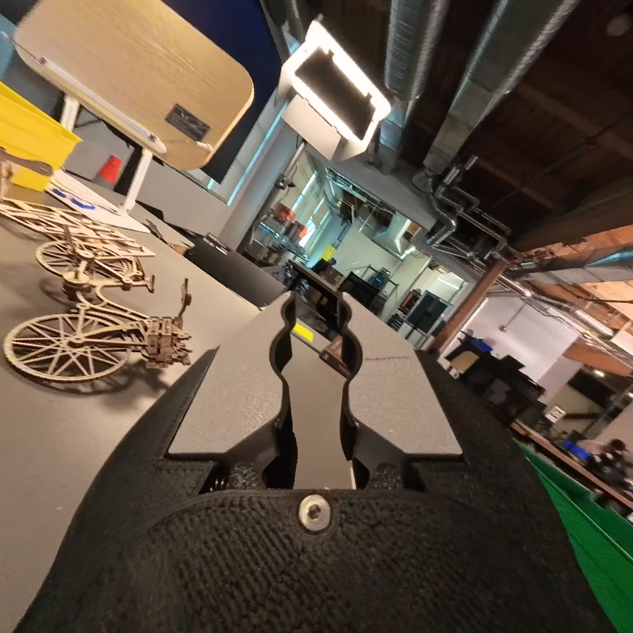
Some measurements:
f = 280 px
- the bicycle model seen at (x=93, y=329) depth value: 21 cm
- the point at (x=602, y=79) depth value: 238 cm
- the point at (x=567, y=128) camera depth: 292 cm
- distance camera to the point at (x=601, y=168): 308 cm
- depth of the point at (x=0, y=50): 168 cm
- viewer distance to the point at (x=22, y=118): 36 cm
- the point at (x=12, y=106) compared to the point at (x=472, y=146), nearer: the point at (x=12, y=106)
- line length the bicycle model seen at (x=93, y=329) to the point at (x=22, y=118): 36 cm
